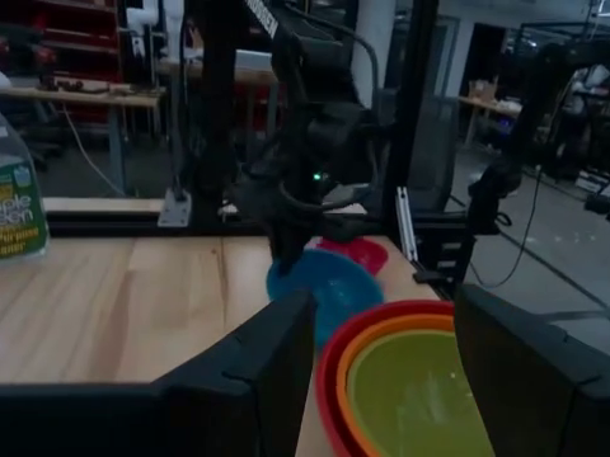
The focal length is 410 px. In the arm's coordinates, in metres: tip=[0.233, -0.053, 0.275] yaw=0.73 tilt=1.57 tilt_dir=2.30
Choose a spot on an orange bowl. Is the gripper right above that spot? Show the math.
Orange bowl: at (417, 321)
Spot straight below the gripper: below the image
Error right in the image ≈ 0.074 m
Error up in the image ≈ 0.275 m
Image right, in the arm's axes = (cos(yaw), sin(yaw)) = (cos(0.73), sin(0.73)) = (0.745, 0.667)
Image up, in the arm's axes = (-sin(yaw), cos(yaw)) = (-0.667, 0.745)
Move = error right × image right + error up × image up = 0.074 × (0.745, 0.667) + 0.275 × (-0.667, 0.745) = (-0.128, 0.254) m
Target = tip + move = (0.233, -0.053) + (-0.128, 0.254) = (0.105, 0.201) m
Length of the move = √((-0.128)² + 0.254²) = 0.284 m
Lined up (within 0.02 m)? 0.284 ≥ 0.02, so no
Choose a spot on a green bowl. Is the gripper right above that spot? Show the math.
Green bowl: at (413, 406)
Spot straight below the gripper: below the image
Error right in the image ≈ 0.069 m
Error up in the image ≈ 0.205 m
Image right, in the arm's axes = (cos(yaw), sin(yaw)) = (cos(0.73), sin(0.73)) = (0.745, 0.667)
Image up, in the arm's axes = (-sin(yaw), cos(yaw)) = (-0.667, 0.745)
Move = error right × image right + error up × image up = 0.069 × (0.745, 0.667) + 0.205 × (-0.667, 0.745) = (-0.085, 0.199) m
Target = tip + move = (0.233, -0.053) + (-0.085, 0.199) = (0.148, 0.146) m
Length of the move = √((-0.085)² + 0.199²) = 0.216 m
Lined up (within 0.02 m)? 0.216 ≥ 0.02, so no
